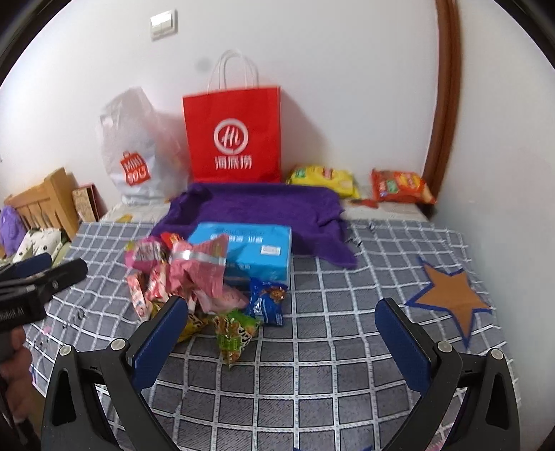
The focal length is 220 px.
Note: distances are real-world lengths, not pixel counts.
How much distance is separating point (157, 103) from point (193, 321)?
0.609 metres

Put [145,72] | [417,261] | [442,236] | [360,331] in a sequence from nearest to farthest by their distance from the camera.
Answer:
[360,331]
[417,261]
[442,236]
[145,72]

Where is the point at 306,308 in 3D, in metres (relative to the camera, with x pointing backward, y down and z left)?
(-0.282, 0.111, -0.038)

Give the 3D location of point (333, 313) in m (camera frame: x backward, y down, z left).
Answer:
(-0.272, 0.117, -0.075)

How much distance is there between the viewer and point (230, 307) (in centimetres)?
26.6

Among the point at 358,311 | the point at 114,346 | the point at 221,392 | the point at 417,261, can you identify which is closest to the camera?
the point at 114,346

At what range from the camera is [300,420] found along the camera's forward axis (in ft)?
0.518

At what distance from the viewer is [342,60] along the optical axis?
43.4 cm

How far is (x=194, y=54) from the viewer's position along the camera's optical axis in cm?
43.0

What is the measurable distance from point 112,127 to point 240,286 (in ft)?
1.600

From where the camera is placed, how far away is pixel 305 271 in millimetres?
342

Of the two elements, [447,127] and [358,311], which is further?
[447,127]

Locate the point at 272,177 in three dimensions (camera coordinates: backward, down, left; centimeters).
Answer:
(-53.3, -11.8, 1.3)

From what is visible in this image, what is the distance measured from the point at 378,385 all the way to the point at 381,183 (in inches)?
19.84

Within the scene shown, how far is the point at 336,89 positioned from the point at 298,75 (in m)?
0.105

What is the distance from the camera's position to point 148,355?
0.062 meters

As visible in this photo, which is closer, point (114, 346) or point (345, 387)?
point (114, 346)

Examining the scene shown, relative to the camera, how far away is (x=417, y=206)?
1.820 ft

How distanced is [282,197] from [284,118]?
221 millimetres

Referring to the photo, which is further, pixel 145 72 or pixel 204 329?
pixel 145 72

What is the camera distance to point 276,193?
1.763ft

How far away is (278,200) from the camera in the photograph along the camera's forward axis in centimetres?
52.2

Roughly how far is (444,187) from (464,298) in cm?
40.8
